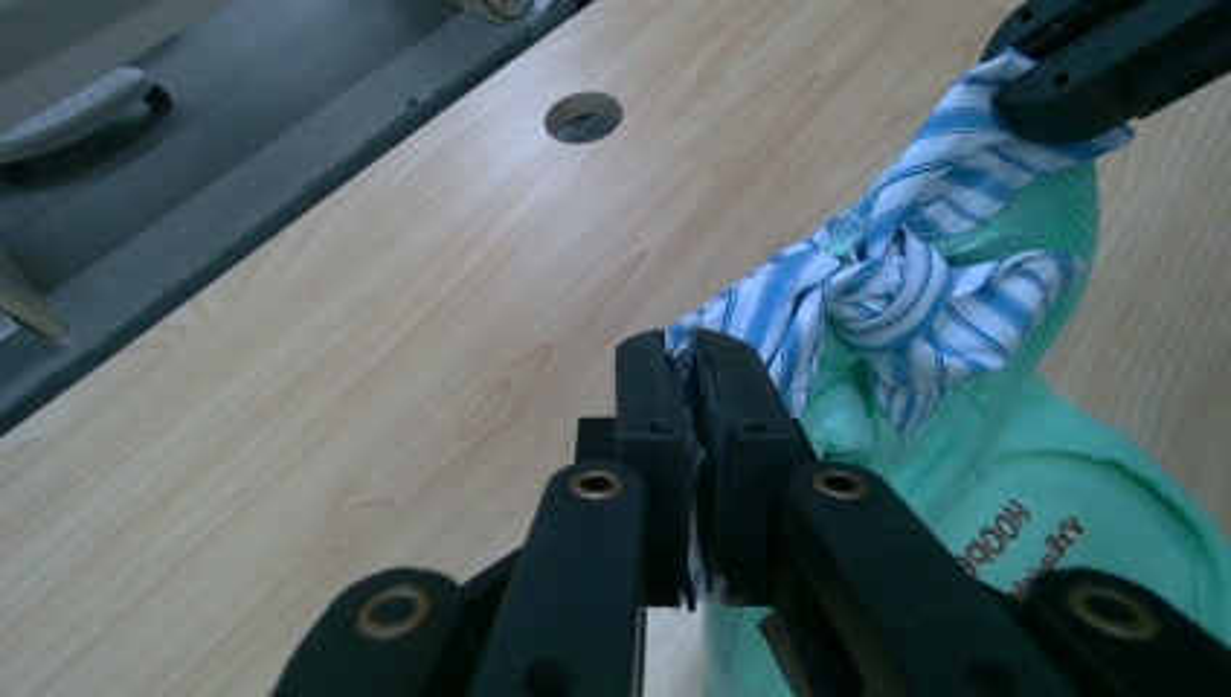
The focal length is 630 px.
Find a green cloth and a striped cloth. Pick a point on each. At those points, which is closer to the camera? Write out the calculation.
Green cloth: pixel (1032, 486), depth ≈ 23.1 cm
Striped cloth: pixel (933, 318), depth ≈ 11.8 cm
Comparison: 11.8 < 23.1
Closer: striped cloth
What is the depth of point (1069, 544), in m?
0.220
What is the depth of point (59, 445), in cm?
30.8
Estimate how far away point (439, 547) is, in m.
0.259
